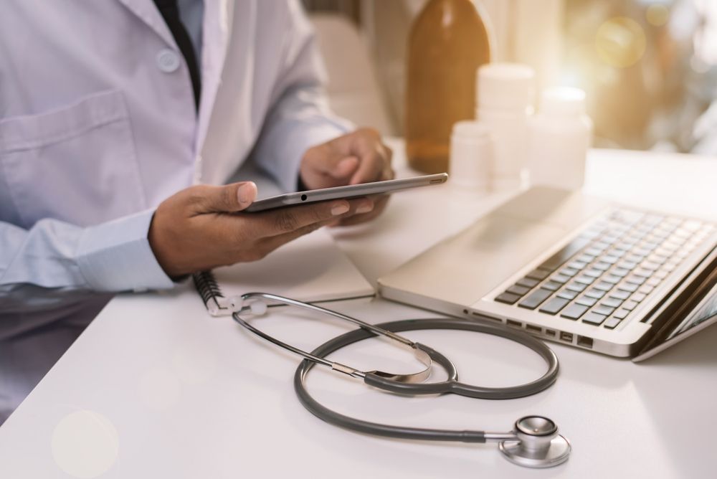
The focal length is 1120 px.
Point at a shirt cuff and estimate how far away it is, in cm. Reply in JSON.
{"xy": [121, 256], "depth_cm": 100.2}
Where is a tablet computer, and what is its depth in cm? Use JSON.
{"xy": [345, 191], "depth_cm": 90.1}
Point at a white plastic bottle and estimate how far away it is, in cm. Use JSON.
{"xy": [507, 115], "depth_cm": 134.5}
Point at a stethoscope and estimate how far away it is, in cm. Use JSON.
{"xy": [513, 444], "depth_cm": 76.9}
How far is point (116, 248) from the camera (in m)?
1.004
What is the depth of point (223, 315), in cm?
97.1
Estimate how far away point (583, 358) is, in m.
0.888
